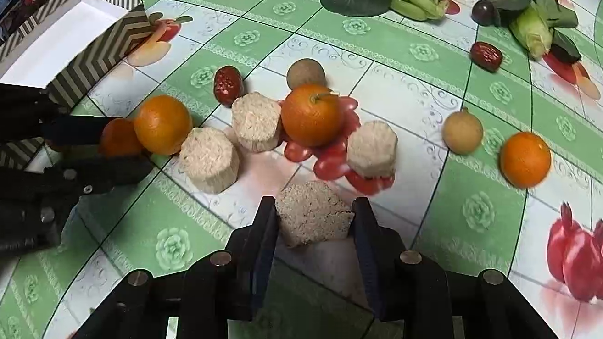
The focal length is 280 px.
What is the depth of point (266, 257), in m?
0.087
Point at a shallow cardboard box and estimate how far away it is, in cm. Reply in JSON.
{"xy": [90, 46], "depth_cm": 16.8}
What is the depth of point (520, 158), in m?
0.120
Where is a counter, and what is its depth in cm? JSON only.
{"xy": [443, 74], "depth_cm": 18.5}
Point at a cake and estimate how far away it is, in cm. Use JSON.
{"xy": [312, 213], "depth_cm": 10.6}
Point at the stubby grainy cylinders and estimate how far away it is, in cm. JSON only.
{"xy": [209, 153], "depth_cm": 12.9}
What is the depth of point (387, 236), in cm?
8.8
